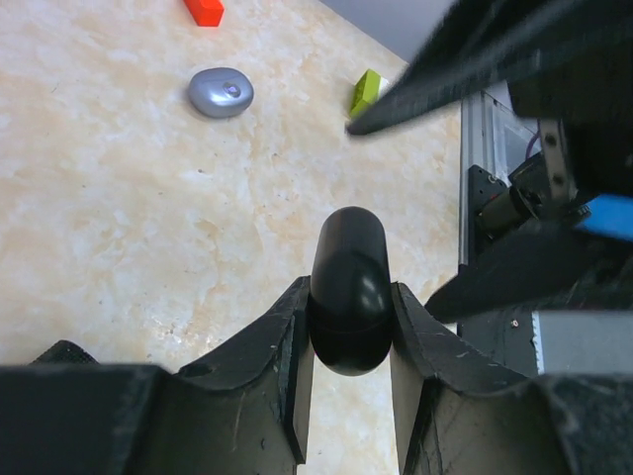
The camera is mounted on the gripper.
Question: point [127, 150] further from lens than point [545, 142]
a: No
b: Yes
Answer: b

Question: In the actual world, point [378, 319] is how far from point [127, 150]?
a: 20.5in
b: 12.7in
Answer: b

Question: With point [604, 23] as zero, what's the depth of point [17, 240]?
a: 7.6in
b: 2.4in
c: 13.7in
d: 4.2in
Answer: a

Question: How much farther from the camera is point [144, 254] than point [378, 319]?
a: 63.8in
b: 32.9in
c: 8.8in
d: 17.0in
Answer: c

